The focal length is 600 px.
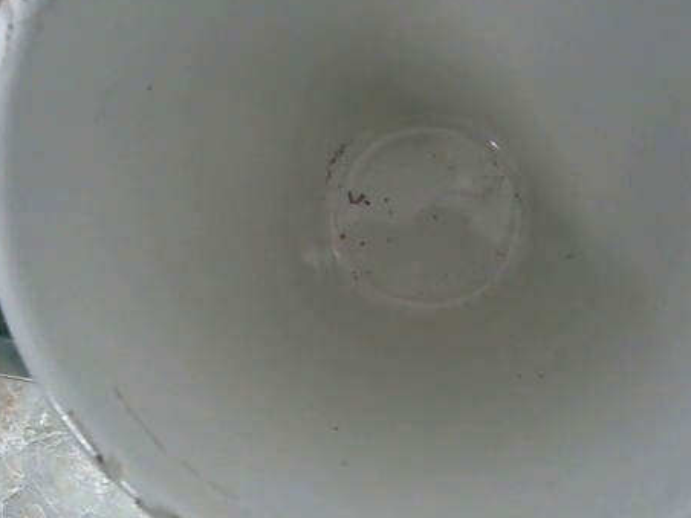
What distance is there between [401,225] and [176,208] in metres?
0.072

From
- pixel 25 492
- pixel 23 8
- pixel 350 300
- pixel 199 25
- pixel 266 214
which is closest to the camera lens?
pixel 23 8

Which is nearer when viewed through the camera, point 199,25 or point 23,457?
point 199,25

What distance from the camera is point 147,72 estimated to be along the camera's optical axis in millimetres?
74

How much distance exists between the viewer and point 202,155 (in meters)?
0.091

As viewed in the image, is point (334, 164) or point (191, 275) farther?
point (334, 164)

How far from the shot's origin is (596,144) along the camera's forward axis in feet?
0.339

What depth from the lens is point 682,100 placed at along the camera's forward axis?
8.2cm

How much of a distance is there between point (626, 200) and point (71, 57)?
0.272 feet

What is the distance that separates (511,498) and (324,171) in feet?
0.298

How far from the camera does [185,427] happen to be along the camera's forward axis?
6.2 cm

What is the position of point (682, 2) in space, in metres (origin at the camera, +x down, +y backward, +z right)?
(-0.034, -0.076, 0.044)

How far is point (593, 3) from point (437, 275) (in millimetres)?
73

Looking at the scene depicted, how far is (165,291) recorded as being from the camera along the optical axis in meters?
0.076

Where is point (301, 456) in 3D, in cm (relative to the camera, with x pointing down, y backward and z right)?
(2.3, -6.9, -0.5)

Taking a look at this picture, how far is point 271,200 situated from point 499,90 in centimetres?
5.2

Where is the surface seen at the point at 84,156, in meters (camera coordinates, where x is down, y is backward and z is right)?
(-0.011, -0.067, -0.029)

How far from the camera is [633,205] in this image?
0.309 feet

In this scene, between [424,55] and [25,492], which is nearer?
[424,55]

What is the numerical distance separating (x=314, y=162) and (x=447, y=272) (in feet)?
0.138

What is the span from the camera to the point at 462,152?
143 millimetres

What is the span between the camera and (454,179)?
0.144 metres

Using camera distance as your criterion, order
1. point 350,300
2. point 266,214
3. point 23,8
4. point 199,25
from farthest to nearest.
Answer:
1. point 350,300
2. point 266,214
3. point 199,25
4. point 23,8
